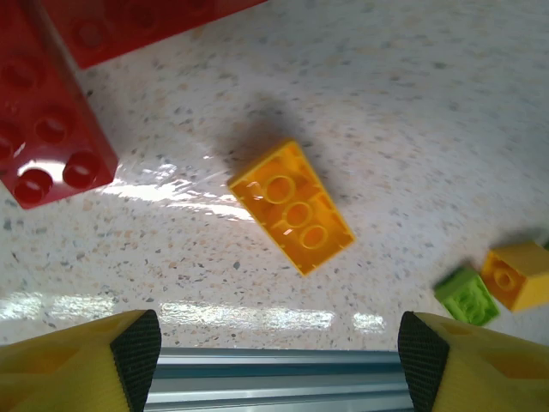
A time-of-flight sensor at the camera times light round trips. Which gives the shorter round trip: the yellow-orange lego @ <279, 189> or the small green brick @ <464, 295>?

The yellow-orange lego.

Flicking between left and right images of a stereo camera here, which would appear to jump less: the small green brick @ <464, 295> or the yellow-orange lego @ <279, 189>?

The small green brick.

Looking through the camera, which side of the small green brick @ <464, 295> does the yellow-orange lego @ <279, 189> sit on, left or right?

Left.

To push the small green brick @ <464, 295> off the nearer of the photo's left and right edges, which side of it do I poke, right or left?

Left.

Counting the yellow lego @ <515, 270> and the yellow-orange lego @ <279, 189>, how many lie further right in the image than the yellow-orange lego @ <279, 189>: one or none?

One.

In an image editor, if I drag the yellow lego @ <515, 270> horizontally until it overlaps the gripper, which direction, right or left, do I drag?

Left.

